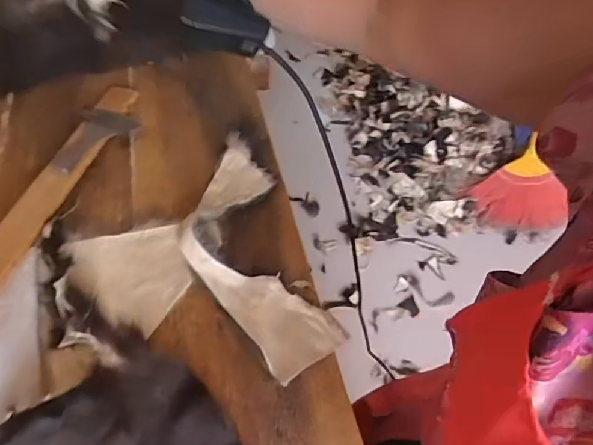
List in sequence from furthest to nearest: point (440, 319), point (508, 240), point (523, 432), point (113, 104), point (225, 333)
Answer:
point (508, 240) > point (440, 319) > point (113, 104) > point (225, 333) > point (523, 432)

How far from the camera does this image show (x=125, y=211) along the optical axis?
0.536 meters

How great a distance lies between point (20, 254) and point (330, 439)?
14.88 inches

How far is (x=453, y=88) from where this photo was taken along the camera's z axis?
13.60 inches

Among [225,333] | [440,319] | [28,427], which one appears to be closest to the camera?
[28,427]

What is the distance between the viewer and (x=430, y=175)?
1.745 meters

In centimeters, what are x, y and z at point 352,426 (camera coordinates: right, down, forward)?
(5.4, 19.8, 41.9)

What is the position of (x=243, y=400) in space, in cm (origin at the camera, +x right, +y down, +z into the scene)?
(-5.2, 17.3, 41.2)

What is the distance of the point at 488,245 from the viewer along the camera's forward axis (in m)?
1.641

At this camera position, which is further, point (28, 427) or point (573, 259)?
point (28, 427)

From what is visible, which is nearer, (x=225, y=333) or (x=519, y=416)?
(x=519, y=416)

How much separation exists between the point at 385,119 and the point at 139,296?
1.565 m

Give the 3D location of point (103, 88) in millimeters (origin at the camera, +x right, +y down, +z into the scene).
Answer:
(-282, -194, 638)

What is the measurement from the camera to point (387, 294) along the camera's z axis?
147.8 cm

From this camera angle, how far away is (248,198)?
0.556 m

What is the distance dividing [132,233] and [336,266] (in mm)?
1092

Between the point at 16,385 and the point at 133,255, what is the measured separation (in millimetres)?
177

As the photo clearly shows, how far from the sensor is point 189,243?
481mm

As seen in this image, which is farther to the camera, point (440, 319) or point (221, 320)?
point (440, 319)

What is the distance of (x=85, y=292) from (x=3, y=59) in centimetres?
44.6

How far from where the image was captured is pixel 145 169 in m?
0.579

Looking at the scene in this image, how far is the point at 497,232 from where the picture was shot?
5.414 feet

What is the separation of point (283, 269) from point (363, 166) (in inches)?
52.16
